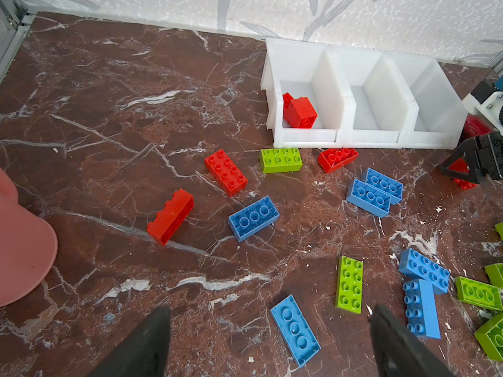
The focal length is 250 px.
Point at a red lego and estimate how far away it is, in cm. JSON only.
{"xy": [170, 217], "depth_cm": 30.8}
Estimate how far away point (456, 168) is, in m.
0.458
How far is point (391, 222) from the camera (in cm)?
40.9
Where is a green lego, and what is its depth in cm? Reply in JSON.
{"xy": [501, 335], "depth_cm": 33.7}
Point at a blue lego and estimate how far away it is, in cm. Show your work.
Location: (302, 342)
Endpoints: (283, 337), (307, 324)
Apparent size = √((307 - 283)² + (337 - 324)²) = 27 px
Real size ≈ 3.2 cm
Distance = focal length · real size / apparent size = 250 · 3.2 / 27 = 29.6 cm
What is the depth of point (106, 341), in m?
0.266
